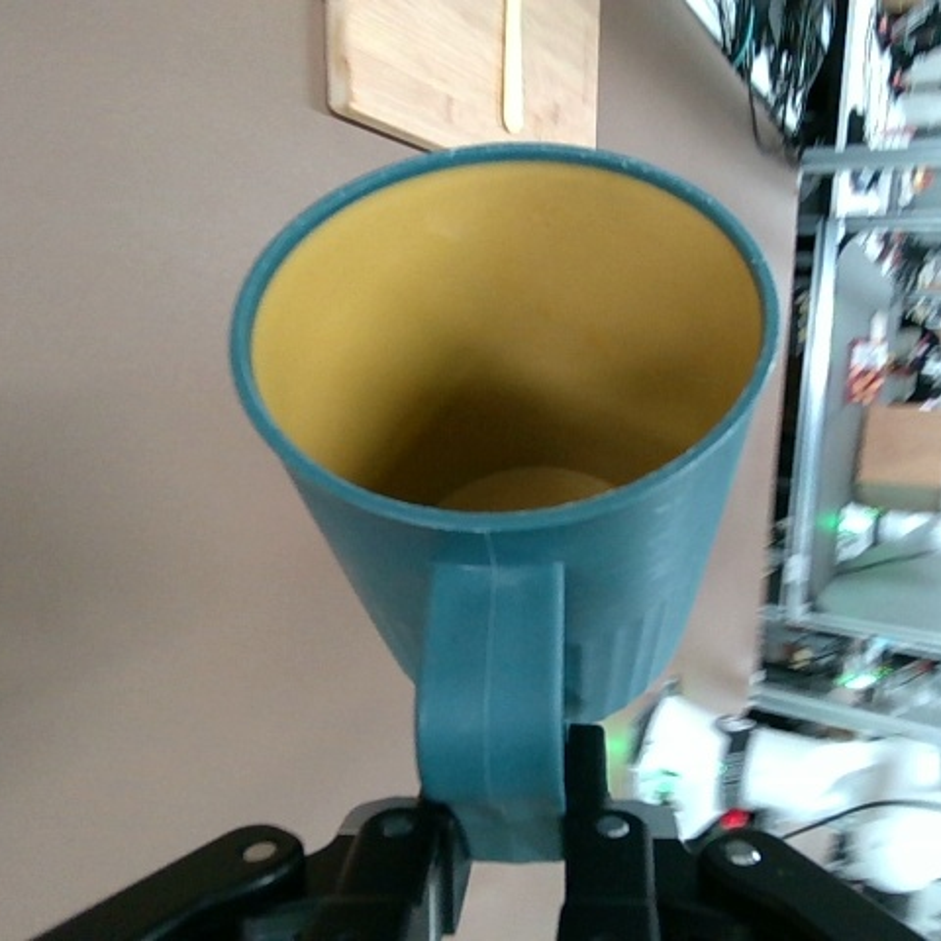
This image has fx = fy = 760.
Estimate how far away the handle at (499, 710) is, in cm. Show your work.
True span ≈ 1.8 cm
Edge pixels: (416, 710), (563, 710)
Span in the image = 563 − 416 = 147 px
Depth = focal length × true span / span in the image = 760 × 1.8 / 147 = 9.3 cm
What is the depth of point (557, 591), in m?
0.096
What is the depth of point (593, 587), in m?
0.105
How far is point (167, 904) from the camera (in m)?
0.097
